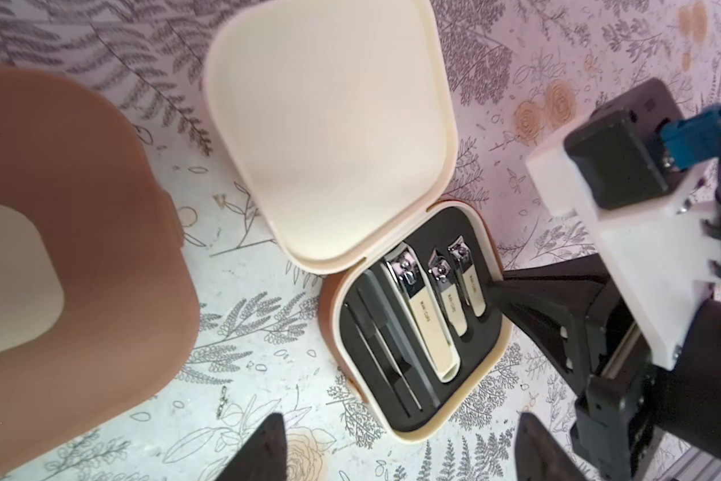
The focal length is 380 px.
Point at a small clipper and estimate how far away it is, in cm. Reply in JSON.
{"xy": [459, 249], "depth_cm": 21.8}
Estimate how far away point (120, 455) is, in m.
0.15
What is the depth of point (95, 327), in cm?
12.0
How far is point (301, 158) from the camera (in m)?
0.17
